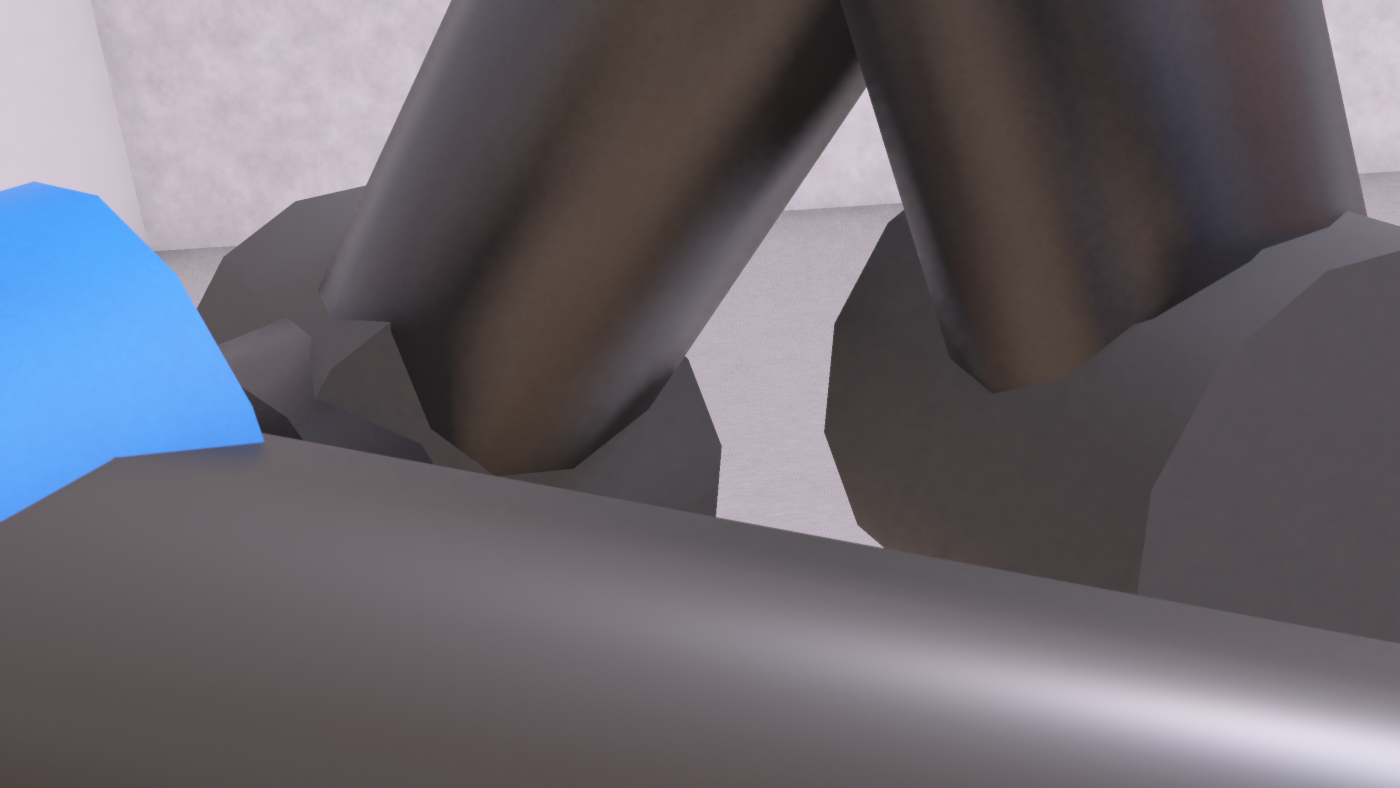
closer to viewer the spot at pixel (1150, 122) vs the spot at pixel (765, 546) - The spot at pixel (765, 546)
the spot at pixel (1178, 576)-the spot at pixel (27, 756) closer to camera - The spot at pixel (27, 756)
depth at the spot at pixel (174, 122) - 444.0 centimetres
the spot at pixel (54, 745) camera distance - 19.0 centimetres
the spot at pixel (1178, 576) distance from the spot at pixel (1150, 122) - 6.9 centimetres
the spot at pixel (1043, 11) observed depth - 32.2 centimetres
